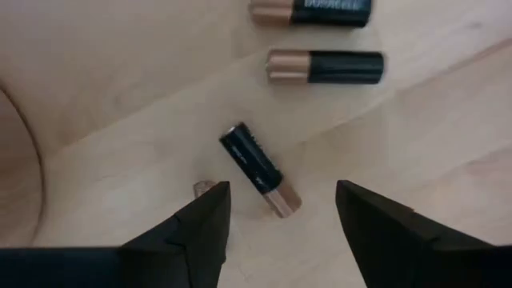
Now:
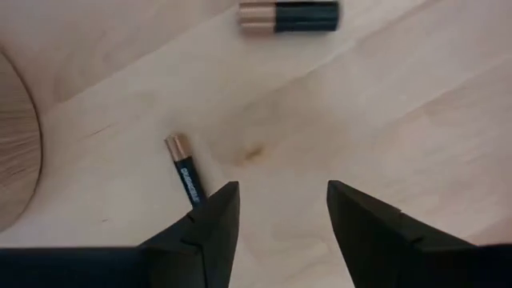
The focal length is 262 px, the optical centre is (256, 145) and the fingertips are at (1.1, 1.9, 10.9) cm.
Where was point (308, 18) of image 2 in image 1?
[348, 69]
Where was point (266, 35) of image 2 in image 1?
[298, 85]
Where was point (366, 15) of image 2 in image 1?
[412, 64]
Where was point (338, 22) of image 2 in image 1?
[382, 74]
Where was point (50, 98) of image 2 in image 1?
[54, 141]
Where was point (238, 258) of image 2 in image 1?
out of view
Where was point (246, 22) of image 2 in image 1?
[275, 72]
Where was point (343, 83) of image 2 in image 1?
[380, 137]
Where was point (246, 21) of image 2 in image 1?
[276, 70]
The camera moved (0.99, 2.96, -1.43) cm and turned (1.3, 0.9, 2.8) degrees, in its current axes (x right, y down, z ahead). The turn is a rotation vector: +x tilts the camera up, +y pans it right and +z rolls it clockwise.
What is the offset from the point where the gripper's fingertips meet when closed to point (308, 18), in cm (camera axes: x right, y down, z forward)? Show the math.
Match in image 1: (348, 69)
Lens distortion: small
Corrected for the turn = (348, 69) rotated by (-1.3, -0.9, -2.8) degrees = (339, 72)
Shift in y = 72 - 18 = 54 px
Pixels from centre = 72 - 145 = -73 px
Depth = (focal length * move down - pixels from centre * move ahead) / shift = (262 * 2.96 - (-73) * (-1.43)) / 54 = (775.52 - 104.39) / 54 = 671.13 / 54 = 12.4 cm
Right of the camera = (x - centre x) * depth / focal length = (308 - 256) * 12.4 / 262 = 2.5 cm
Down from the camera = (y - centre y) * depth / focal length = (18 - 145) * 12.4 / 262 = -6.0 cm
From the fingertips = (right, down, depth) - fingertips = (2.5, -6.0, 12.4) - (1.1, 1.9, 10.9) = (1.4, -7.9, 1.5) cm
Between the fingers? no
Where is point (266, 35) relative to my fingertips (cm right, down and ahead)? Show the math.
Match in image 1: (298, 85)
Lens distortion: small
Corrected for the turn = (298, 85) rotated by (-1.3, -0.9, -2.8) degrees = (291, 89)
Shift in y = 89 - 35 = 54 px
Pixels from centre = 89 - 145 = -56 px
Depth = (focal length * move down - pixels from centre * move ahead) / shift = (262 * 2.96 - (-56) * (-1.43)) / 54 = (775.52 - 80.08) / 54 = 695.44 / 54 = 12.9 cm
Right of the camera = (x - centre x) * depth / focal length = (266 - 256) * 12.9 / 262 = 0.5 cm
Down from the camera = (y - centre y) * depth / focal length = (35 - 145) * 12.9 / 262 = -5.4 cm
From the fingertips = (right, down, depth) - fingertips = (0.5, -5.4, 12.9) - (1.1, 1.9, 10.9) = (-0.6, -7.3, 2.0) cm
Between the fingers? no
